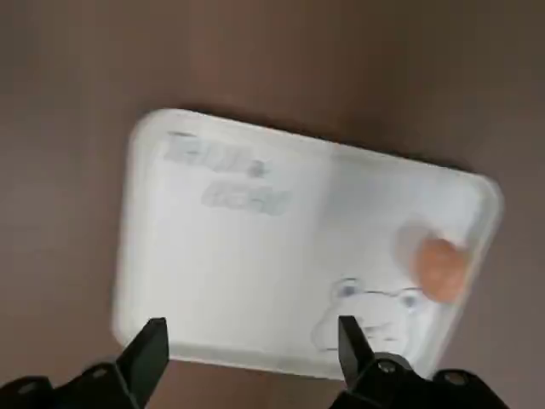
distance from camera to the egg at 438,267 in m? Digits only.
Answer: 0.277
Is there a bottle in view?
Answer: No.
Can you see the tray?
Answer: Yes.
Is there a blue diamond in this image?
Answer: No.
